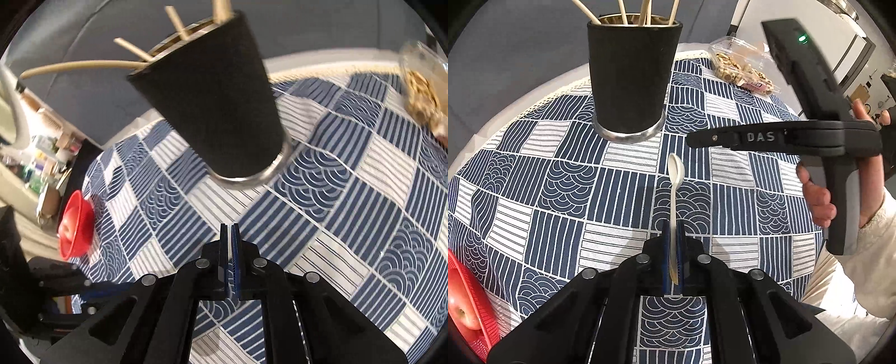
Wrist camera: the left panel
depth at the spot at (357, 267):
0.112 m.
the spot at (234, 122) distance from lens:
0.124 m.
range to the spot at (241, 248):
0.094 m.
camera depth of the spot at (124, 238):
0.250 m.
